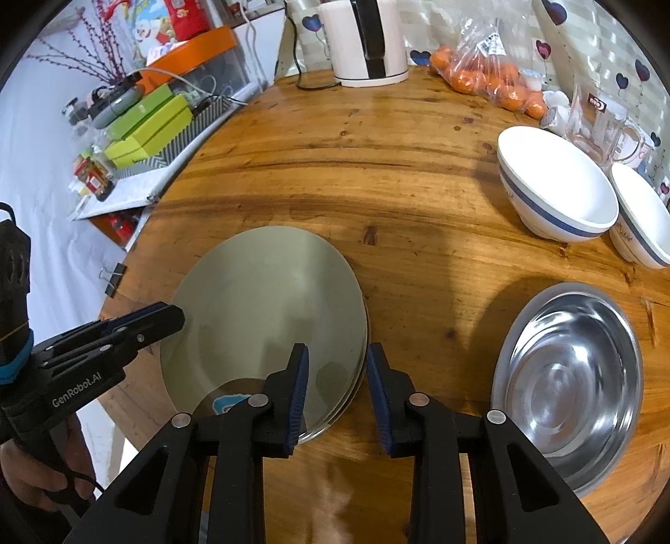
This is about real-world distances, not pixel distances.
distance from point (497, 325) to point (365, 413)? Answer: Approximately 10.3 centimetres
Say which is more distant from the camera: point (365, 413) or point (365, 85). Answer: Point (365, 85)
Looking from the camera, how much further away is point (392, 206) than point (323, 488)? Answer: Approximately 8.4 centimetres
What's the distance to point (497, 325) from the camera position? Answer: Approximately 14.4 centimetres
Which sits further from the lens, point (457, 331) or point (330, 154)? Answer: Point (330, 154)
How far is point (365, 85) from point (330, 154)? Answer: Approximately 22.6 centimetres
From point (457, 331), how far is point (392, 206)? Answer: Approximately 11.6 centimetres
